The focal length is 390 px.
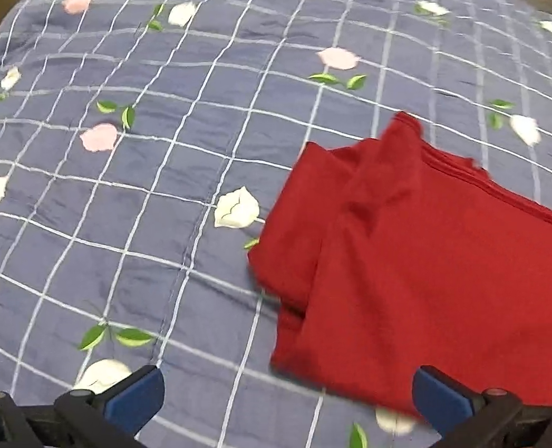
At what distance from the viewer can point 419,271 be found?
32.6 cm

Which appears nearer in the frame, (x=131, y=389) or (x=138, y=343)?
(x=131, y=389)

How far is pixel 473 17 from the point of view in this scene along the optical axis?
52.6 centimetres

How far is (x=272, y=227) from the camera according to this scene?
32.7 cm

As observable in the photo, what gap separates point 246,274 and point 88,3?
548 mm

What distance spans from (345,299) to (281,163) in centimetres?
16.3

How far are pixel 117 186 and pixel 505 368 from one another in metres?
0.41

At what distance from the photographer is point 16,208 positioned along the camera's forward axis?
1.243 feet

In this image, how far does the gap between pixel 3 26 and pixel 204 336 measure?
661 millimetres

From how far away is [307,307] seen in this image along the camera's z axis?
28.9cm

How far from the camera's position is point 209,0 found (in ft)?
1.73

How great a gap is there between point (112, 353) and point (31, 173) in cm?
25.1

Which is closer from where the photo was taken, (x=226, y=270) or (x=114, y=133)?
(x=226, y=270)

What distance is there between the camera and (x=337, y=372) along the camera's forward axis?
10.98 inches

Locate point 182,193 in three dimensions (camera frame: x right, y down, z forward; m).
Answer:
(-0.093, -0.031, 0.380)

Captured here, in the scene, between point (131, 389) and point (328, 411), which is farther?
point (328, 411)

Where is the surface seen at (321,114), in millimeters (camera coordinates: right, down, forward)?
(51, -125, 430)

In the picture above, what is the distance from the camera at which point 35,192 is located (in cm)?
38.9

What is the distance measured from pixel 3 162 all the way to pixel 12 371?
270mm

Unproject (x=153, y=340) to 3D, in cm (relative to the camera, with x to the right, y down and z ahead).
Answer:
(-10.7, 9.8, 31.5)

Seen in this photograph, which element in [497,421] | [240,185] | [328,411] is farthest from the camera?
[240,185]

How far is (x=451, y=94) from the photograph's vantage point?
451 millimetres

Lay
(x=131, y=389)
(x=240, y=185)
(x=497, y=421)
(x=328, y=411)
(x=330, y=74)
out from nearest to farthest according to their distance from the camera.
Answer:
(x=497, y=421) < (x=131, y=389) < (x=328, y=411) < (x=240, y=185) < (x=330, y=74)
